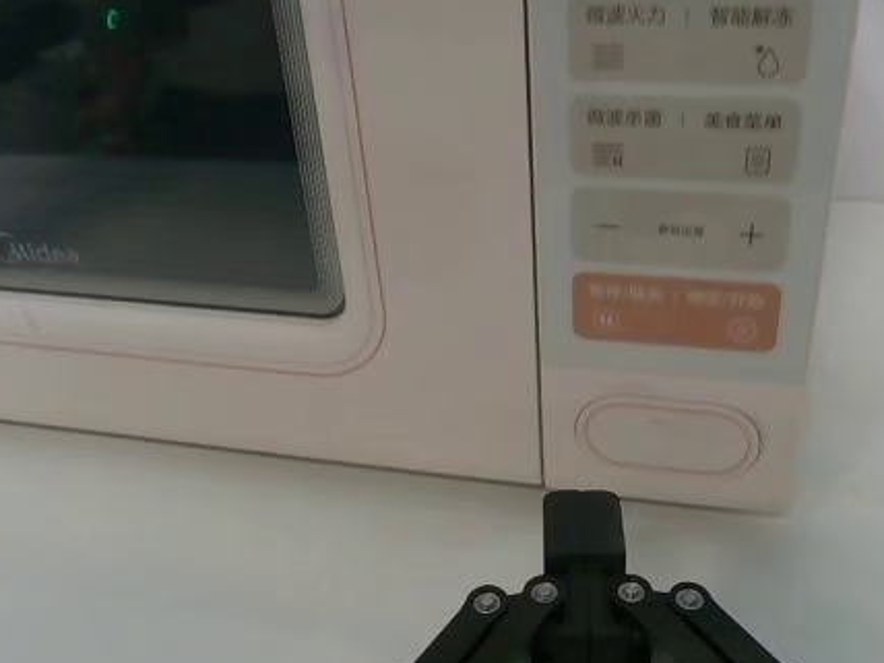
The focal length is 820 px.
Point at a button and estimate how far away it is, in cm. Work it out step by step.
Location: (620, 226)
Edge pixels: (574, 224), (788, 236)
Apparent span = √((788 - 574)² + (236 - 224)²) = 214 px
Physical span ≈ 5.9 cm
Distance = focal length · physical span / apparent span = 820 · 5.9 / 214 = 22.6 cm
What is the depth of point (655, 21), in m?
0.20
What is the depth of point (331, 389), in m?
0.28
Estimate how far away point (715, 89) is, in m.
0.21
